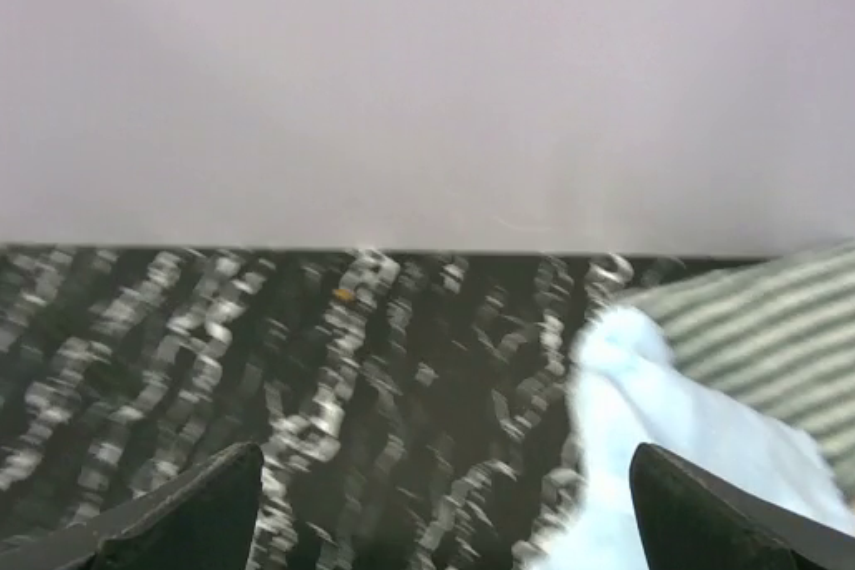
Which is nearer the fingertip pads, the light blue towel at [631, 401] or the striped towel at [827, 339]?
The light blue towel

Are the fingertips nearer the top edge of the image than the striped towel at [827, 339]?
No

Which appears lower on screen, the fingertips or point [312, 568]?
Point [312, 568]

